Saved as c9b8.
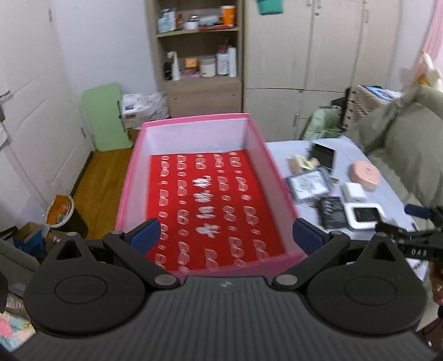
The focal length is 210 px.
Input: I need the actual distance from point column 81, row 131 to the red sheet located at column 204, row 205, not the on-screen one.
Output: 1.671 m
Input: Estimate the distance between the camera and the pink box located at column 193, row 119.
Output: 0.372 m
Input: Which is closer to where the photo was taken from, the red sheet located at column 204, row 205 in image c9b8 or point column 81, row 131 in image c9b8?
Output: the red sheet located at column 204, row 205 in image c9b8
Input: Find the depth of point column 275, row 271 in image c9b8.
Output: 0.187 m
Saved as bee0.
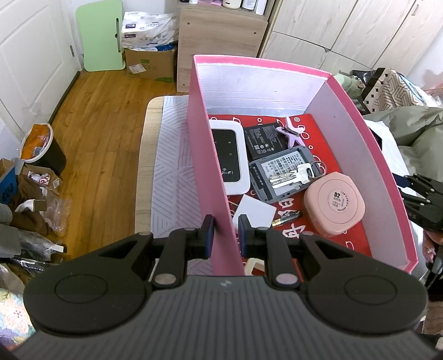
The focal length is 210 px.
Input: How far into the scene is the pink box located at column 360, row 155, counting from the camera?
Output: 0.230 m
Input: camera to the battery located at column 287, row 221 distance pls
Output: 0.232 m
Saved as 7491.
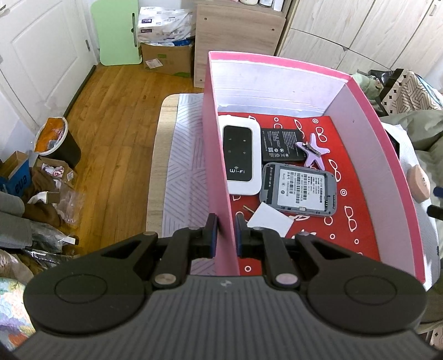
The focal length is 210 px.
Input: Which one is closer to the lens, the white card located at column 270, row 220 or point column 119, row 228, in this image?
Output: the white card located at column 270, row 220
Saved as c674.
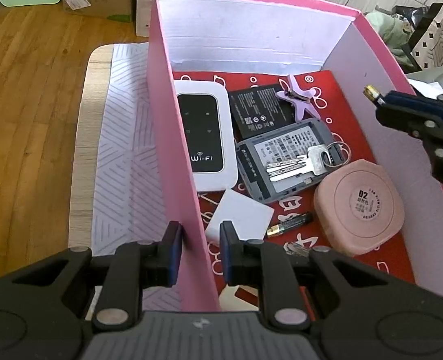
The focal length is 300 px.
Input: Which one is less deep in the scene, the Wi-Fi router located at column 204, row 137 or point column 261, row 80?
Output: the Wi-Fi router located at column 204, row 137
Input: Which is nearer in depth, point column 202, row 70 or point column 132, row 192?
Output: point column 132, row 192
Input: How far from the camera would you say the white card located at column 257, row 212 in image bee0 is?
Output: 0.217 m
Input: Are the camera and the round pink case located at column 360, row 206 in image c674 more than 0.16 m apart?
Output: yep
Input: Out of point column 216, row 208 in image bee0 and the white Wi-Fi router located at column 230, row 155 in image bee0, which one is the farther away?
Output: the white Wi-Fi router located at column 230, row 155 in image bee0
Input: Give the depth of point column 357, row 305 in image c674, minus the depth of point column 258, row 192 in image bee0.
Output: -0.178 m
